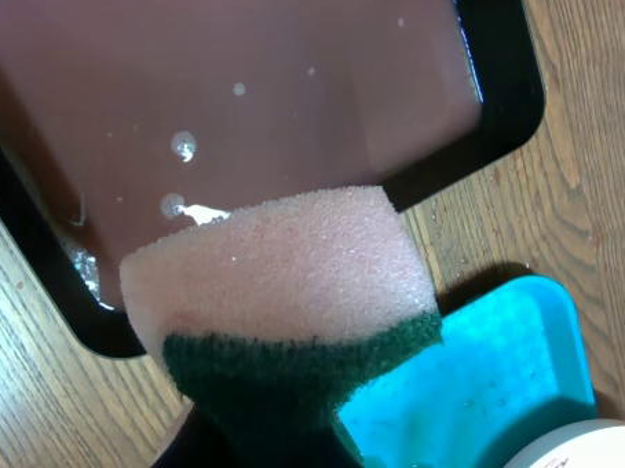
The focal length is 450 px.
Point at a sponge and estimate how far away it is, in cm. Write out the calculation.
Position in the image: (280, 296)
Endpoints: (172, 375), (409, 239)
Span in the image = √((409 - 172)² + (375 - 239)²) = 273 px
Physical span ≈ 4.7 cm
Distance from the camera = focal length · physical span / span in the image = 450 · 4.7 / 273 = 7.7 cm
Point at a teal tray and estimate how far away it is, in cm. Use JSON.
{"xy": [494, 387], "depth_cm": 32.0}
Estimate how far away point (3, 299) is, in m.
0.23
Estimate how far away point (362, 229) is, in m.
0.08
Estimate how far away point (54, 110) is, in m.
0.21
